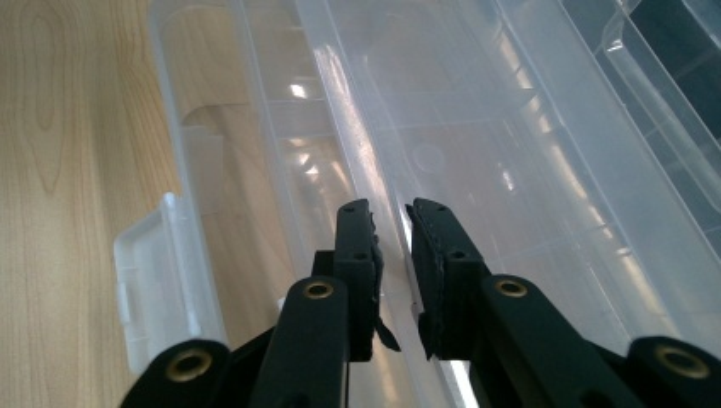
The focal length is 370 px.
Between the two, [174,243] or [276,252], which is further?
[276,252]

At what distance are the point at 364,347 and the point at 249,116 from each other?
0.263 meters

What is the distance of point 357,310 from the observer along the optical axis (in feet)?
0.258

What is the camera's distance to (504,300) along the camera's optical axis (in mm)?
66

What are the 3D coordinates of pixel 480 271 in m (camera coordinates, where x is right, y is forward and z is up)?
(0.025, 0.076, -0.014)

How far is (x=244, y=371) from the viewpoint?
0.205 feet

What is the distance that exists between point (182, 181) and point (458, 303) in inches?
5.23

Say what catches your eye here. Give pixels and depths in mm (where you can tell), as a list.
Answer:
- latch [162, 281]: 172 mm
- box wall [510, 170]

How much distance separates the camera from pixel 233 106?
0.302 m

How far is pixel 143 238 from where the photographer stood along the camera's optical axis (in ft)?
0.590

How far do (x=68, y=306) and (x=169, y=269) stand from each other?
0.094m

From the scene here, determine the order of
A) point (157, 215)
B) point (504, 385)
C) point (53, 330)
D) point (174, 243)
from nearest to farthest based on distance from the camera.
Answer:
point (504, 385) < point (174, 243) < point (157, 215) < point (53, 330)

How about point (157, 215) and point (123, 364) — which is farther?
point (123, 364)

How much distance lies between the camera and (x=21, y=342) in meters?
0.198

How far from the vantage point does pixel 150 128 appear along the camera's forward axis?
0.272m

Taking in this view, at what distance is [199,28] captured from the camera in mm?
324

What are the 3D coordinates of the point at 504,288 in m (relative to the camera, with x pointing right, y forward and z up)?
(0.028, 0.071, -0.016)

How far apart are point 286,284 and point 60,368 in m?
0.129
